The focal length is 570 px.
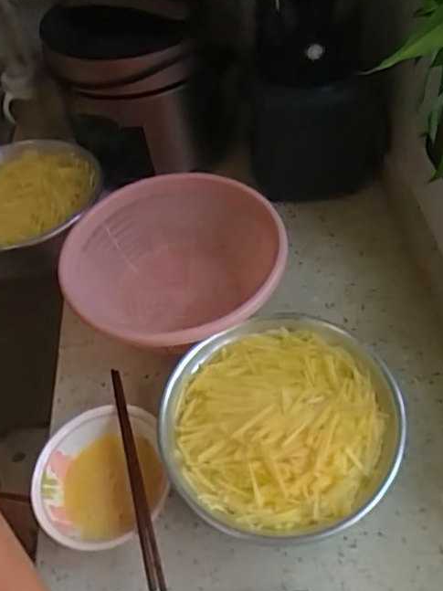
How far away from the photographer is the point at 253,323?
2.257ft

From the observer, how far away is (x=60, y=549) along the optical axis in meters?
0.625

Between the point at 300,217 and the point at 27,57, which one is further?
the point at 27,57

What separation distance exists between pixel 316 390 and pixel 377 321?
18.6cm

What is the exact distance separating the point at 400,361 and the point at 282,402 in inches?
7.76

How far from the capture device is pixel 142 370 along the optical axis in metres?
0.754

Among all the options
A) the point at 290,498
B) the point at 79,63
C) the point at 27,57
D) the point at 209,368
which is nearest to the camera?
the point at 290,498

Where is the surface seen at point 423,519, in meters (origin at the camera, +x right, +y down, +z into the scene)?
(0.215, 0.237, 0.604)

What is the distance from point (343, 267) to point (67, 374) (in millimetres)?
417

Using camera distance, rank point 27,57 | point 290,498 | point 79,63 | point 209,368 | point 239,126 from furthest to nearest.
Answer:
point 27,57 > point 239,126 > point 79,63 > point 209,368 > point 290,498

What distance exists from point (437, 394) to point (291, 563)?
264 millimetres

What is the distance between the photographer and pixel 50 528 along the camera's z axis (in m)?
0.591

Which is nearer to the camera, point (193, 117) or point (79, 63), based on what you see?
point (79, 63)

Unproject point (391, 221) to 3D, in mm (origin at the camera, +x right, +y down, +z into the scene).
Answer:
(266, -116, 864)

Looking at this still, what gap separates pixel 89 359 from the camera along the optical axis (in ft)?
2.533

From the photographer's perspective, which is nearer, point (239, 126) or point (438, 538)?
point (438, 538)

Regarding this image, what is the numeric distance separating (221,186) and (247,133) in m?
0.159

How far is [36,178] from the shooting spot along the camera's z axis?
900mm

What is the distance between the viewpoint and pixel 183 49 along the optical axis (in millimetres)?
767

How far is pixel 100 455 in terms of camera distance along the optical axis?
2.147 feet

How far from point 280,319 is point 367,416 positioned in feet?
0.513

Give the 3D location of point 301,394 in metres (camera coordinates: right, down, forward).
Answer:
(0.089, 0.108, 0.626)

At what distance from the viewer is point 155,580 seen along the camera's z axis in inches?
21.43
